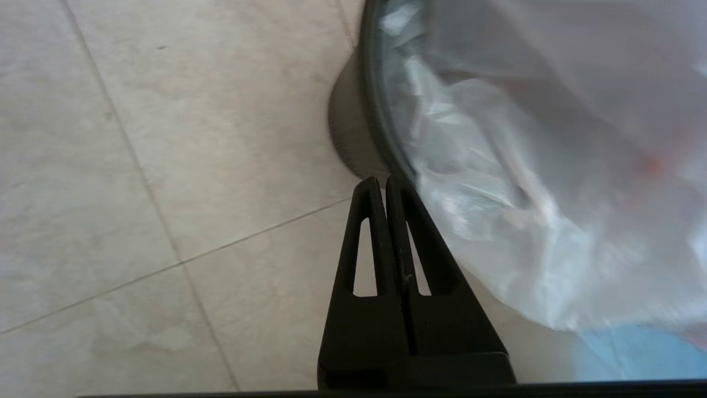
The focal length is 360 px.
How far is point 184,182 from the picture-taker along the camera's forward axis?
0.443 metres

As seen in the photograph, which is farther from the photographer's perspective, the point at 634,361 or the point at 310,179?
the point at 634,361

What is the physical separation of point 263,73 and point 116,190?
22.6 cm

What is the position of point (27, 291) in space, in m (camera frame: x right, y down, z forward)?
(-0.378, 0.101, 0.411)

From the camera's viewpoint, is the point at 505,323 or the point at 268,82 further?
the point at 505,323

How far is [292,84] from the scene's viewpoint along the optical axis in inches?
18.31

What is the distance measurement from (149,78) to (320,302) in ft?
1.171

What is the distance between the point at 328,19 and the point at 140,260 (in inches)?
15.27

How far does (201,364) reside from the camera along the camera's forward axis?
47.3cm

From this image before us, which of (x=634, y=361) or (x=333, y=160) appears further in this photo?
(x=634, y=361)

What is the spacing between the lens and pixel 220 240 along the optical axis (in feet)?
1.514

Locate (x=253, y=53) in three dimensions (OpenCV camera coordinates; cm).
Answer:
(-12.7, -18.8, 44.8)

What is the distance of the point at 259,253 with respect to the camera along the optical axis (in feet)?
1.564

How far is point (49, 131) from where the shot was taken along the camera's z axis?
1.309 feet

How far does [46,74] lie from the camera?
39.2 cm

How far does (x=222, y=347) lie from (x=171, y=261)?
13.4cm

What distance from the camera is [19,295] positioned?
0.409 m

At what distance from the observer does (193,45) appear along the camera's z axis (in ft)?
1.404

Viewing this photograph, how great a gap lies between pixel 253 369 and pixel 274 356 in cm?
3.2

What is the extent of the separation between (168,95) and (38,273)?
0.835 feet

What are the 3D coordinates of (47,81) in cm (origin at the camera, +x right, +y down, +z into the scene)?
(-34.0, -13.5, 39.3)
